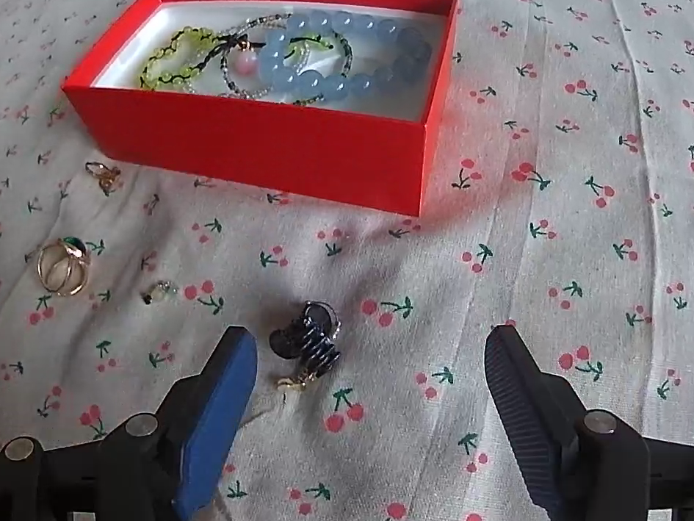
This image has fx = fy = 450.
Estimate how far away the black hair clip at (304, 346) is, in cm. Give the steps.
Actual span ≈ 2.4 cm
Edges: (286, 326), (327, 372)
Span in pixels = √((327 - 286)² + (372 - 326)²) = 62 px
Distance = focal length × actual span / span in pixels = 450 × 2.4 / 62 = 17.4 cm
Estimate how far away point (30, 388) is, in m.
0.155
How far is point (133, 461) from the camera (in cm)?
6.3
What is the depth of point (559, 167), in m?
0.202
